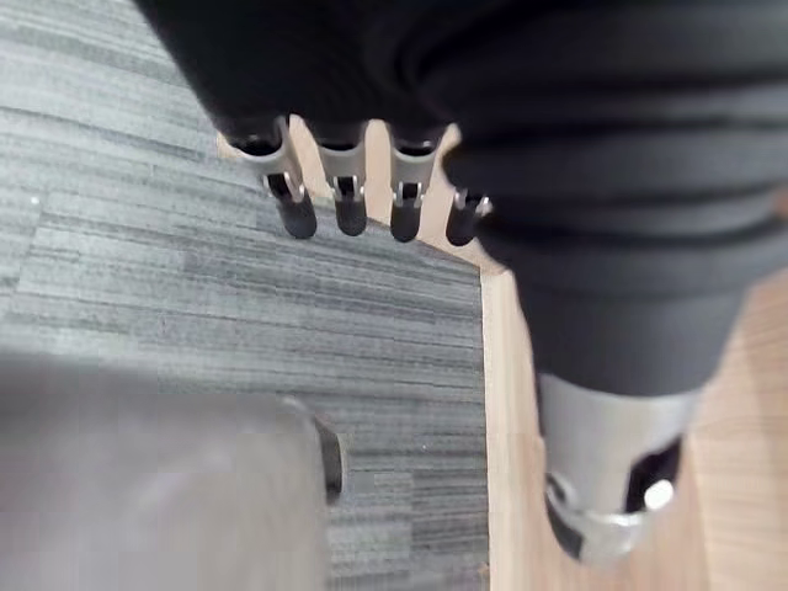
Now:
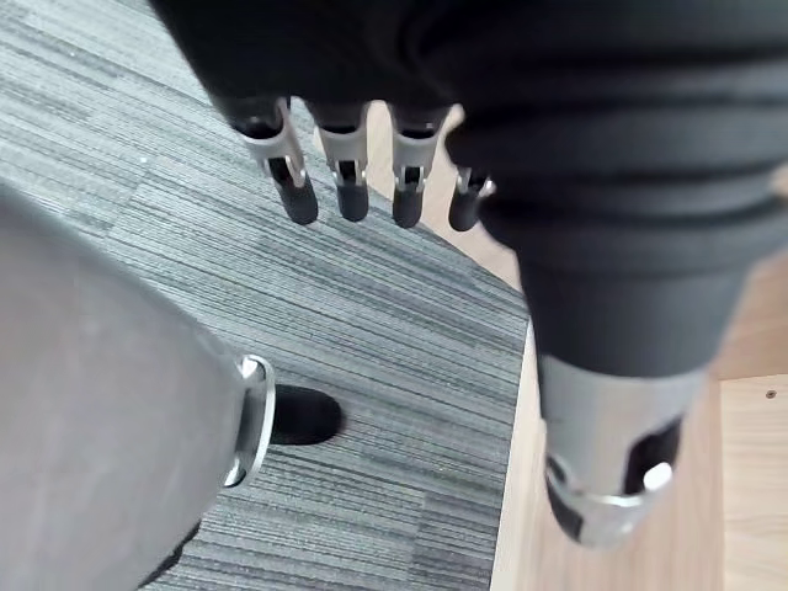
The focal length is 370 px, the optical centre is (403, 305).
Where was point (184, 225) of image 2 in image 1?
[98, 263]
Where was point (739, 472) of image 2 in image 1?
hidden
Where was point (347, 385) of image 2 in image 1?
[315, 389]
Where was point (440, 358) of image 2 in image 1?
[403, 342]
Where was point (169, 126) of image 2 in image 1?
[55, 156]
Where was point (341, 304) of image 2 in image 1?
[291, 310]
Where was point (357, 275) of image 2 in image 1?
[301, 276]
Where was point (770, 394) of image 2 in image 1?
hidden
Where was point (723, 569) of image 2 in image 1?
[693, 474]
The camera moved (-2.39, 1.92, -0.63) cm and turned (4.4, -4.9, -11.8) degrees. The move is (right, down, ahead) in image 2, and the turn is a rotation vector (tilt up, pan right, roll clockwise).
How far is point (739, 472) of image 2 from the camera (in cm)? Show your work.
Same point in image 1: hidden, so can't triangulate
Depth by eye ≈ 52.5 cm
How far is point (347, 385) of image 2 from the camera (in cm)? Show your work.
Same point in image 1: (315, 389)
Lens distortion: small
Corrected for the turn = (315, 389) rotated by (-4.4, 4.9, 11.8) degrees = (328, 401)
Disparity in x = 328 - 347 = -19 px
Pixels from centre = 328 - 403 = -75 px
Depth = (focal length · move right - pixels from centre · move ahead) / disparity = (370 · (-2.39) - (-75) · (-0.63)) / (-19) = (-884.3 - 47.25) / (-19) = -931.55 / (-19) = 49.0 cm
